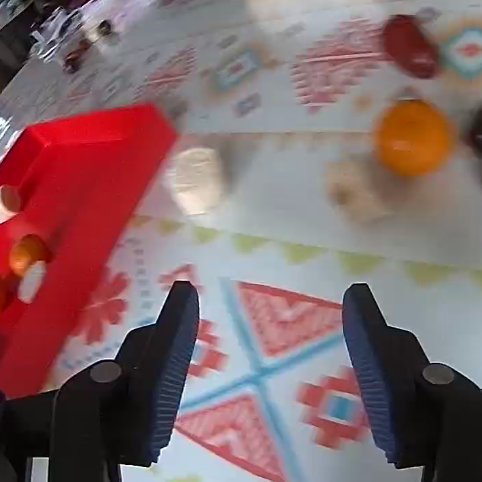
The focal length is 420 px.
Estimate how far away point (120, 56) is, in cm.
50.3
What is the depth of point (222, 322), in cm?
19.0
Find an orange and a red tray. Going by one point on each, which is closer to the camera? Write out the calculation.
Orange: at (411, 136), depth ~ 17.1 cm
Red tray: at (83, 170), depth ~ 34.5 cm
Comparison: 17.1 < 34.5
Closer: orange
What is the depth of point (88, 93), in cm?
47.3
